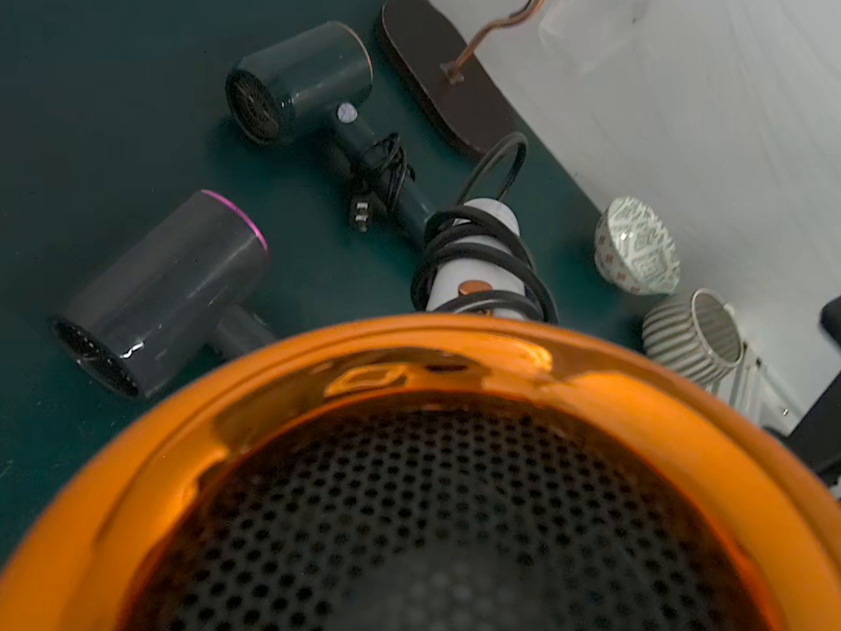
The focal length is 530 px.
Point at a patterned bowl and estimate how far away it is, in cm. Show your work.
Pixel: (635, 248)
Edges: (635, 198), (639, 294)
Size in pixels = sqrt((639 - 635)^2 + (294 - 198)^2) = 96 px
Actual size ≈ 11.7 cm
Distance = focal length * actual size / size in pixels = 530 * 11.7 / 96 = 64.6 cm
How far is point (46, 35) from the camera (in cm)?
40.2
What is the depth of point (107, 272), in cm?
29.8
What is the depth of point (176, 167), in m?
0.412
